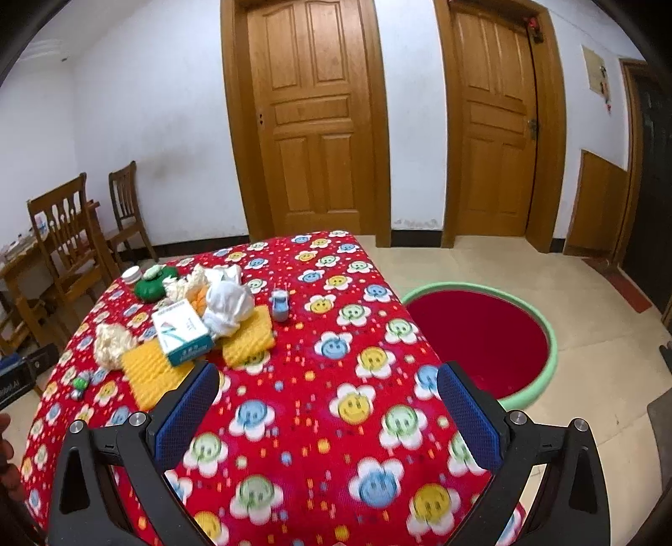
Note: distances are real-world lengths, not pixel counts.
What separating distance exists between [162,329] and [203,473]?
0.15 m

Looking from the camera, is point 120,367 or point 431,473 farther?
point 120,367

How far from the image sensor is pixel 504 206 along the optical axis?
162.0 centimetres

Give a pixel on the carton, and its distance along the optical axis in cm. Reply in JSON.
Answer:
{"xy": [180, 327], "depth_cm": 22.4}

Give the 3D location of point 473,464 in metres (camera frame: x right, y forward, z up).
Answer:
(0.105, 0.135, -0.130)

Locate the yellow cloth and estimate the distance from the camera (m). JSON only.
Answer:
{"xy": [247, 337], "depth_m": 0.258}

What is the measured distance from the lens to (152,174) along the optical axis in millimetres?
1535

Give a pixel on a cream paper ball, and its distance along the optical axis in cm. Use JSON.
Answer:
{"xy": [112, 342], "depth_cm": 22.7}

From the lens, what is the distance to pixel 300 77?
4.237ft

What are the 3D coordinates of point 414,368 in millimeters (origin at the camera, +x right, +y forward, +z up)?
(77, 221, -74)

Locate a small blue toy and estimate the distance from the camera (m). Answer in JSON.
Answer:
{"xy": [280, 305], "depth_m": 0.294}

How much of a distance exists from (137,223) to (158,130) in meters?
0.77

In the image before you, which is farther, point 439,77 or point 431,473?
point 439,77

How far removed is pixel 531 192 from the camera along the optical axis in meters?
1.51

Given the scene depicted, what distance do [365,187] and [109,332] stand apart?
1703mm

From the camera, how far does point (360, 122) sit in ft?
4.68

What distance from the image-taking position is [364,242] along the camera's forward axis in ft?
5.85

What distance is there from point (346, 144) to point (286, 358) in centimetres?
164.4

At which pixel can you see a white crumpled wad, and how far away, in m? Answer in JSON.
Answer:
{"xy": [228, 308], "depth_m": 0.249}

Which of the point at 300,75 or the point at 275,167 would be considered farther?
the point at 275,167

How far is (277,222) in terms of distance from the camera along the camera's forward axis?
1914mm

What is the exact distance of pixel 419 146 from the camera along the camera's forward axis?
1296 millimetres
